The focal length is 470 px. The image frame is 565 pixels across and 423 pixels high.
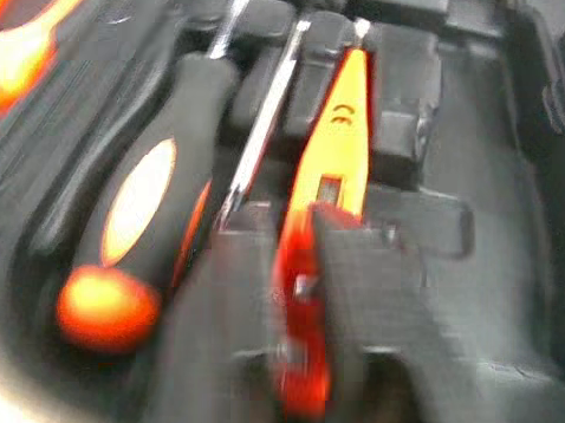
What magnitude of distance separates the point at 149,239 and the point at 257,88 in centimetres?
5.9

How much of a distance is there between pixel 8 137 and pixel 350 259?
85 millimetres

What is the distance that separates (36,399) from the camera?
9.5cm

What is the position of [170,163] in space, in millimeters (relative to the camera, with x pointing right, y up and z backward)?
(-27, 11, -109)

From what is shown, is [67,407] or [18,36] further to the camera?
[18,36]

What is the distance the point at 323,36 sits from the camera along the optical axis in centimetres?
14.5

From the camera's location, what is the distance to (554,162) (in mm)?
137

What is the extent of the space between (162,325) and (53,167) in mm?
44

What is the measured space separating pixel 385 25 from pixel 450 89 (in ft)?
0.106

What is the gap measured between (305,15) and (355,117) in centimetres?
4.6

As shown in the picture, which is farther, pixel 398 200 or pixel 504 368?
pixel 398 200

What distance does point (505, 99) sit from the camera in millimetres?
162

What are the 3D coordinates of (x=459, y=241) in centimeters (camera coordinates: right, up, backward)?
(4.8, -0.8, -13.1)

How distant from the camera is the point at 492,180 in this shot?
0.469 feet

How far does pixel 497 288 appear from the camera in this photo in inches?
4.88

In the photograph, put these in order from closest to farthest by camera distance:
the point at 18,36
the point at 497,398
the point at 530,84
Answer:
the point at 497,398 < the point at 18,36 < the point at 530,84

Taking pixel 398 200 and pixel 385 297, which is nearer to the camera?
pixel 385 297

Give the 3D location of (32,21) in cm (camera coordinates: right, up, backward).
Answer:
(-8.0, 6.1, -14.0)

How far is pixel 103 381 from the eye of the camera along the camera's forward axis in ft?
0.309

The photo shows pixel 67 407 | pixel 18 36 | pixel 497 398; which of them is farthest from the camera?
pixel 18 36

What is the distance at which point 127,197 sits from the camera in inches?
4.03

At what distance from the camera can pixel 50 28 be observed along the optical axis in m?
0.131

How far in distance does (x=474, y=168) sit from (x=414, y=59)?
0.038 m
